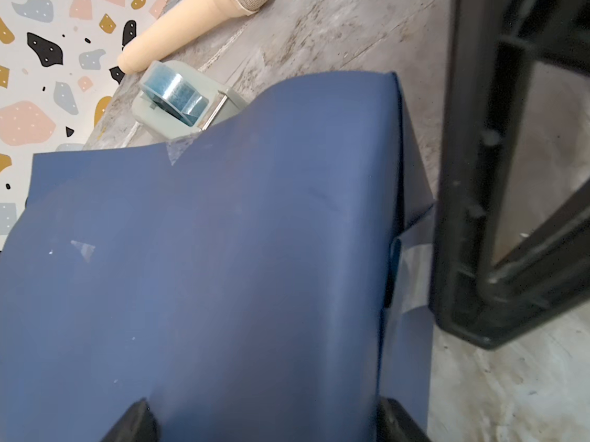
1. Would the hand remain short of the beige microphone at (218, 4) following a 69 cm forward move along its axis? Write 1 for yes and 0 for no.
0
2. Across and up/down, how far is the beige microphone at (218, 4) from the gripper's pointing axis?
Go 1.7 in to the left and 4.4 in up.
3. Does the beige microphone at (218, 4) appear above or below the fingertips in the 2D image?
In the 2D image, the beige microphone at (218, 4) is above the fingertips.
